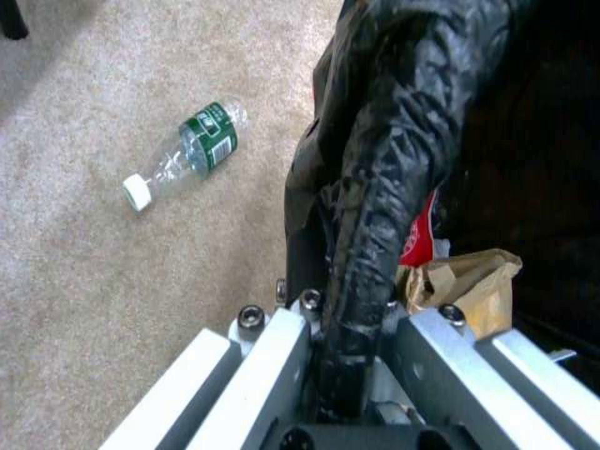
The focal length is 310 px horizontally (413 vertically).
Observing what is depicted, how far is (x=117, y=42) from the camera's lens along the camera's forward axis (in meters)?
0.47

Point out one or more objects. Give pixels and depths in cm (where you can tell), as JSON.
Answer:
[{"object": "brown paper bag", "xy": [465, 289], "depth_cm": 22.0}, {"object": "red wrapper", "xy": [417, 234]}]

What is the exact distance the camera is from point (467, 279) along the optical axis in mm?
223

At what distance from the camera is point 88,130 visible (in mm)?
402

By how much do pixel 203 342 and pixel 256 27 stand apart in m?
0.60

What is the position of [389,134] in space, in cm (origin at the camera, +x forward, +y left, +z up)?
(8.0, -2.4, 1.8)

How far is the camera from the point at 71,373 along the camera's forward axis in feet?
1.01

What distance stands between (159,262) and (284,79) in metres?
0.34

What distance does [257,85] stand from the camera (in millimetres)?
538

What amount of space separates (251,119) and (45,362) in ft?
1.17

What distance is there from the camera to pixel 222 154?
1.382ft

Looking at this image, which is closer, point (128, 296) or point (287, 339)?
point (287, 339)

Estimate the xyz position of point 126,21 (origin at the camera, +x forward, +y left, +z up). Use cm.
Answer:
(48.5, 27.8, 24.3)

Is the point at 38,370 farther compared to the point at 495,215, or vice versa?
the point at 38,370

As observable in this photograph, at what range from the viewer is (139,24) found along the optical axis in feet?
1.62

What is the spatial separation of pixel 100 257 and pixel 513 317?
42.0 centimetres

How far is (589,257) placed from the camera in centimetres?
19.6

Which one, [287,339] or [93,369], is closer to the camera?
[287,339]
